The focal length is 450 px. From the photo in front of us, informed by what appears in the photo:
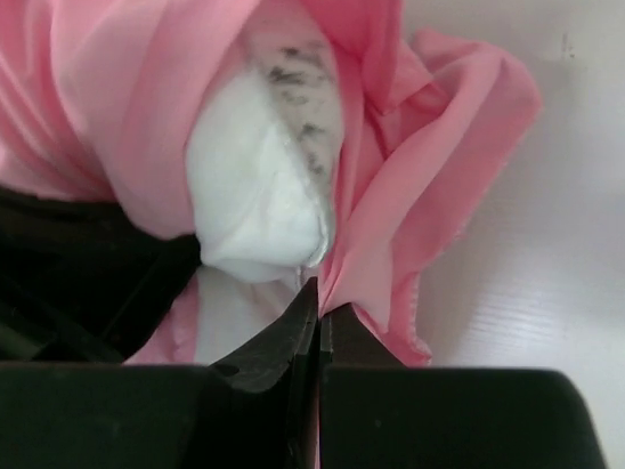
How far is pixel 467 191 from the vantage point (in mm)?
216

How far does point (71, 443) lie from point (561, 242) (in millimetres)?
266

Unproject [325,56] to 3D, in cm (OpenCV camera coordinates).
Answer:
(0.5, -6.8, 17.0)

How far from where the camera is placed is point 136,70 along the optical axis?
0.152 m

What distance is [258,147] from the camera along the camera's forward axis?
0.153 m

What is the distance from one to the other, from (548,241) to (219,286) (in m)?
0.184

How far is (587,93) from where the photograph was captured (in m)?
0.219

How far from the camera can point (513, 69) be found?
0.202m

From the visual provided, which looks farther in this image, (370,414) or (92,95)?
(92,95)

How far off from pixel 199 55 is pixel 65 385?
13.3 cm

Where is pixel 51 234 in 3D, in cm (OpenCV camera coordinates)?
(-9.0, 0.0, 16.0)

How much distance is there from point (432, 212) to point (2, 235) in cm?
17.3

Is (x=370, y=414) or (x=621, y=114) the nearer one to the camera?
(x=370, y=414)

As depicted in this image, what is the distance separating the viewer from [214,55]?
14.6 centimetres

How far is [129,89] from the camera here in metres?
0.156

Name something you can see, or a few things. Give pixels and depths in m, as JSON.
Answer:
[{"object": "plump white stuffed pillow", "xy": [253, 188], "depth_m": 0.156}]

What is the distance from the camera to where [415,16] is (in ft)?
0.841

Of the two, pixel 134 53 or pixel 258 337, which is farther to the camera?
pixel 134 53
